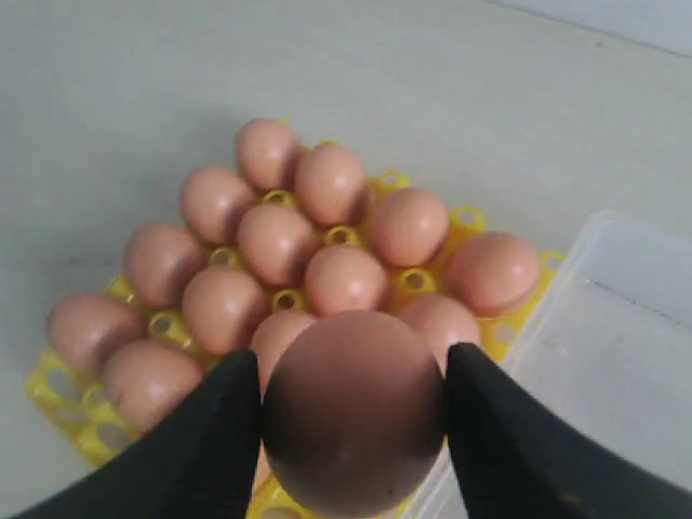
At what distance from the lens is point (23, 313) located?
1.161 feet

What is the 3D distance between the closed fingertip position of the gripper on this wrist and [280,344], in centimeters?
11.8

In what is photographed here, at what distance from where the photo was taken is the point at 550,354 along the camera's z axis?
0.288m

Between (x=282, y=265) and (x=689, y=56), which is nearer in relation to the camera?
(x=282, y=265)

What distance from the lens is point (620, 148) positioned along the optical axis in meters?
0.342

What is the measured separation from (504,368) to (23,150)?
402 millimetres

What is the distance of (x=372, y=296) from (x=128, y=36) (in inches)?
14.87

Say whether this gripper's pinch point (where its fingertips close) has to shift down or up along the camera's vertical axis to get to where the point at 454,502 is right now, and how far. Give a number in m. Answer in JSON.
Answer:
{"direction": "down", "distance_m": 0.093}

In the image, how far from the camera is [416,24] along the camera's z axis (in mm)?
426

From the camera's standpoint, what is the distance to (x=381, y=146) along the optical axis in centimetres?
37.4

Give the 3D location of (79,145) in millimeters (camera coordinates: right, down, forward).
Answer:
(-210, -74, 426)

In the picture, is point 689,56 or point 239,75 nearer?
point 689,56

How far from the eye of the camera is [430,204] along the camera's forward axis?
0.861 ft

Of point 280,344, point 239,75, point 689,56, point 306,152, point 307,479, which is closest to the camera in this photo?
point 307,479

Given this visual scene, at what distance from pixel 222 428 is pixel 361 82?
0.352 meters

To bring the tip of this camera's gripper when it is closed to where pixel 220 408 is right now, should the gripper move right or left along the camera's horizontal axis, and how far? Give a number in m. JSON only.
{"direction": "left", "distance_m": 0.023}

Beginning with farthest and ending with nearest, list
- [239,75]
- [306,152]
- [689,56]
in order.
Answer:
[239,75]
[689,56]
[306,152]

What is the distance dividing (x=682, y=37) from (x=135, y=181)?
0.392 meters

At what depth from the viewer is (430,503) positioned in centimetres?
25.2

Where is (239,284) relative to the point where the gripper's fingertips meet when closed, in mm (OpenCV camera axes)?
(-52, -11, 138)

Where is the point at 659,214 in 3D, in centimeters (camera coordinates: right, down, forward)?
(18.5, -1.4, 31.6)

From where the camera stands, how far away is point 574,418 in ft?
0.888

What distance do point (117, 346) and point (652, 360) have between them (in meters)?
0.273

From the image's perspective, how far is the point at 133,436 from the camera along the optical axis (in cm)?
26.3

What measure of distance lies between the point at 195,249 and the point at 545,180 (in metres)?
0.219

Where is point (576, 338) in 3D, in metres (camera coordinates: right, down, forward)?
(0.125, 0.054, 0.289)

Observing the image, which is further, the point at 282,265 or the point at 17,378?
the point at 17,378
